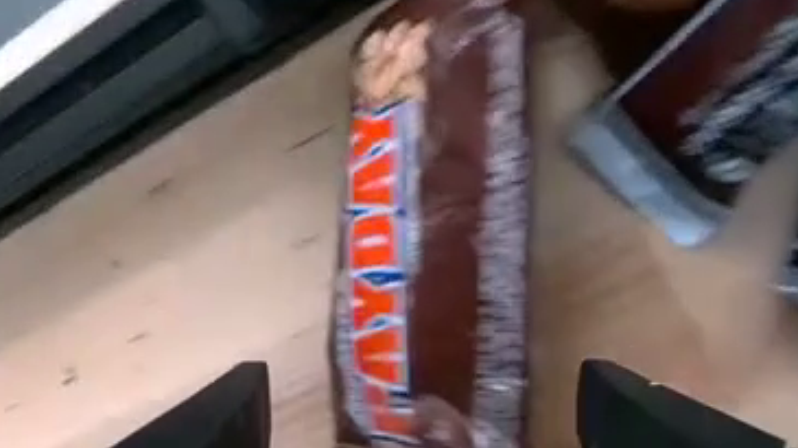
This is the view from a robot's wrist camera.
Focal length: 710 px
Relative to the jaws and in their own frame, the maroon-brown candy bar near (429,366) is 0.001 m to the left, 0.001 m up and 0.004 m forward.
